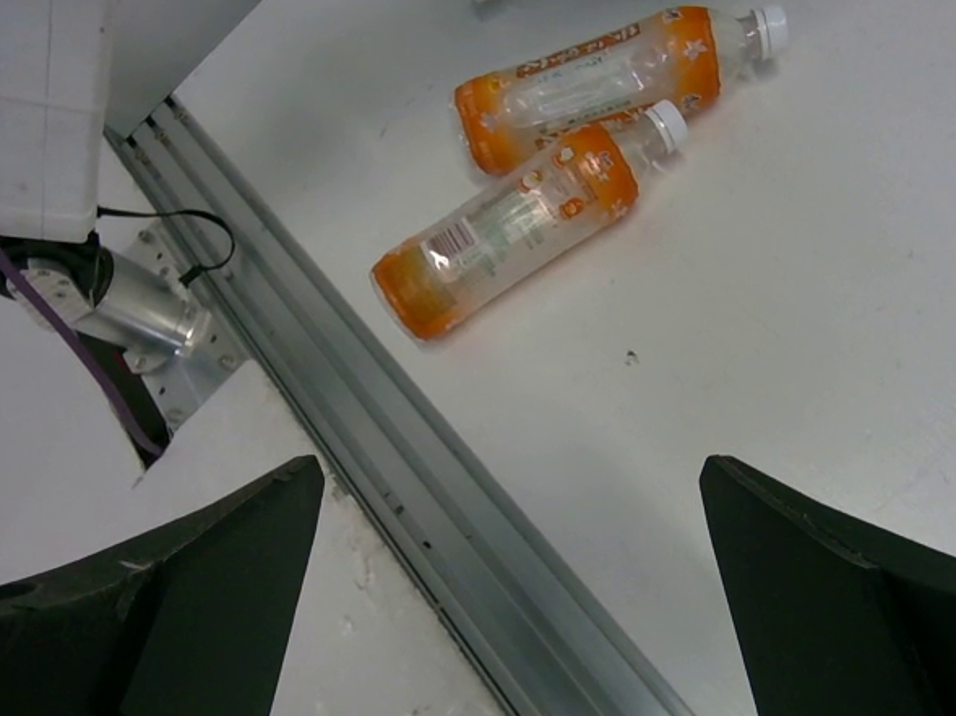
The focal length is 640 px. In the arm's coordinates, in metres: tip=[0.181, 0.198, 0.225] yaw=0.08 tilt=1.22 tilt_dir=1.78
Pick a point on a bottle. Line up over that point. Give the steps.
Bottle: at (577, 187)
Where the gripper would land: (657, 550)
Offset right in the picture ≈ -0.022 m
Offset up in the picture ≈ 0.210 m
Picture right, in the arm's axes = (cos(yaw), sin(yaw)) = (cos(0.08), sin(0.08)) = (0.997, 0.080)
Picture up, in the arm's axes = (-sin(yaw), cos(yaw)) = (-0.080, 0.997)
Move = offset right × picture right + offset up × picture up = -0.022 × (0.997, 0.080) + 0.210 × (-0.080, 0.997) = (-0.039, 0.208) m
Target = tip + move = (0.181, 0.198) + (-0.039, 0.208) = (0.142, 0.406) m
Distance to move = √((-0.039)² + 0.208²) = 0.212 m
Lined up before moving (within 0.02 m)? 0.212 ≥ 0.02, so no
